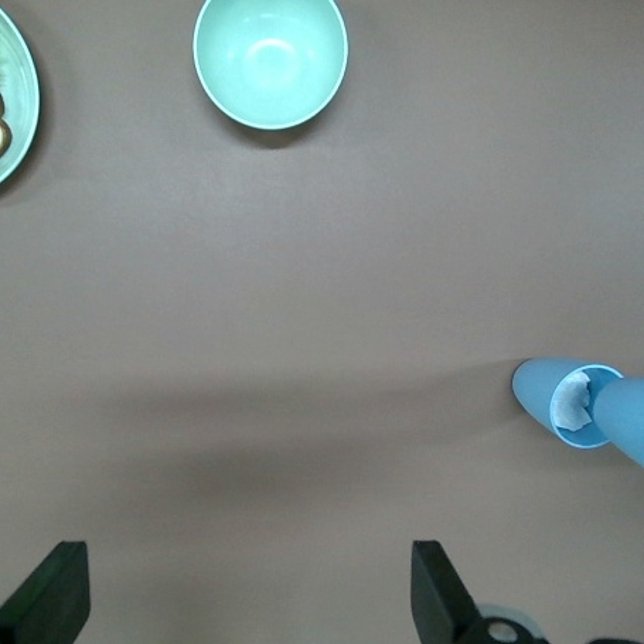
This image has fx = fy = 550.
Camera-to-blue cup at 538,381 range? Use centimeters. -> 53.0 centimetres.
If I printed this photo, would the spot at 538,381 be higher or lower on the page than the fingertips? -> Higher.
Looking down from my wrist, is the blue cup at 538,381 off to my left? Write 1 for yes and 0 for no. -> 0
